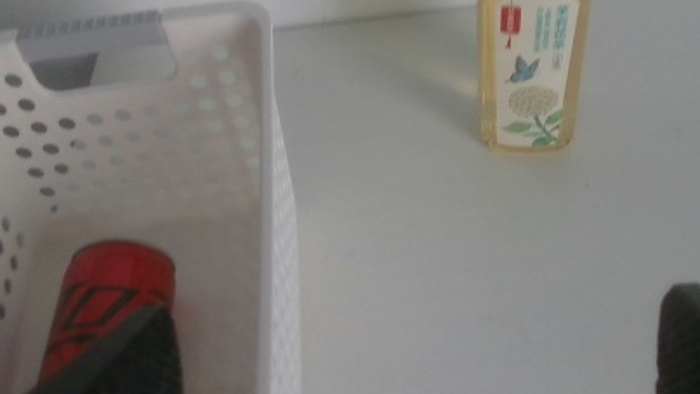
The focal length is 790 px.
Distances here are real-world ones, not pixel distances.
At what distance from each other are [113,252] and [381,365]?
151mm

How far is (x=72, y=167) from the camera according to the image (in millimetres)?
446

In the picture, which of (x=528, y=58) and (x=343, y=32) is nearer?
(x=528, y=58)

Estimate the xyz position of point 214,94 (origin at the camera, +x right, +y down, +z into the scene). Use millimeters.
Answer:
(-69, -53, 407)

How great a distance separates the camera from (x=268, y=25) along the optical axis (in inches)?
14.36

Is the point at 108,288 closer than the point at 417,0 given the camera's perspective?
Yes

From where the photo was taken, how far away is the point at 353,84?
21.52 inches

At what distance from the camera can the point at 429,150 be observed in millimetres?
498

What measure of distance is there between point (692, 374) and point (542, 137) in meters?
0.372

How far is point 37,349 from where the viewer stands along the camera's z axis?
436 millimetres

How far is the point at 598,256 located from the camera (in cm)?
43.2

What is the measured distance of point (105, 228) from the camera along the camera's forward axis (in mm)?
479

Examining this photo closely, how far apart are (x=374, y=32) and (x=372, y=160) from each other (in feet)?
0.419

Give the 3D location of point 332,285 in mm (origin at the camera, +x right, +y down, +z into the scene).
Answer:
(-9, 49, 443)

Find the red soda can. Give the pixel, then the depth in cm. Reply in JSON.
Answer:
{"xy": [103, 304], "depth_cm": 40.3}

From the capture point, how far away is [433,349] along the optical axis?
41.1 cm

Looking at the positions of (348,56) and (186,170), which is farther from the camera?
(348,56)
